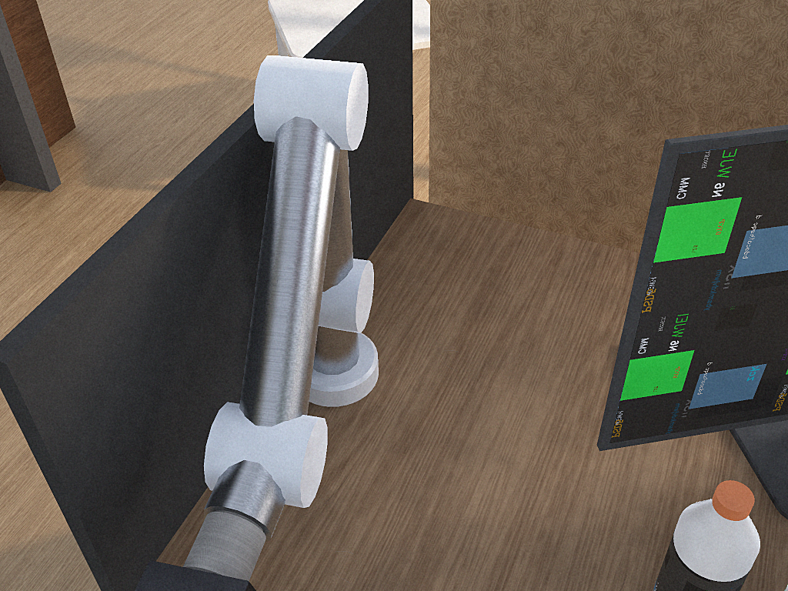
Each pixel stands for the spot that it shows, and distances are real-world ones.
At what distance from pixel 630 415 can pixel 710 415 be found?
0.090 m

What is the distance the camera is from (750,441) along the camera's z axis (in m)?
0.949

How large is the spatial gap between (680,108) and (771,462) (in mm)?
506

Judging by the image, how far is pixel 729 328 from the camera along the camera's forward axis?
772mm

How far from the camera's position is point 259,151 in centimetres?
84.6

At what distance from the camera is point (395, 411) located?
1003 millimetres

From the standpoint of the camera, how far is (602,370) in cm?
104.4

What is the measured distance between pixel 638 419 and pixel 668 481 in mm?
129

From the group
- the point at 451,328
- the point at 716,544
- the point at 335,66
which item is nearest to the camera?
the point at 716,544

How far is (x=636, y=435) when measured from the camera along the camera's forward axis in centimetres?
85.7

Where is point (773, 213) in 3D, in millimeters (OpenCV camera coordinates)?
(303, -65, 686)

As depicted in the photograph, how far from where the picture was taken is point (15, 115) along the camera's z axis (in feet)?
7.968

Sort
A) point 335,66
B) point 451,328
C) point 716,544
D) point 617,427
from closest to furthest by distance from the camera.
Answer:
1. point 716,544
2. point 335,66
3. point 617,427
4. point 451,328

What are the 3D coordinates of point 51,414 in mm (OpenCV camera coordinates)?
(-261, 91, 655)

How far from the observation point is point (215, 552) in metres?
0.681

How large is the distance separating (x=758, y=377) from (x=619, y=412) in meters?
0.139

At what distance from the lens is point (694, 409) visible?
84.6 centimetres

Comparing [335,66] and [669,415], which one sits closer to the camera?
[335,66]

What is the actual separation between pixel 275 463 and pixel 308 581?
0.186m

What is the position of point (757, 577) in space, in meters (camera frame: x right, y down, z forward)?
(0.355, 0.276, 0.840)

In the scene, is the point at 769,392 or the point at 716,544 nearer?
the point at 716,544

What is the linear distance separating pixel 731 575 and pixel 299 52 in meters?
1.840

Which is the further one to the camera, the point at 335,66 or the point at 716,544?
the point at 335,66
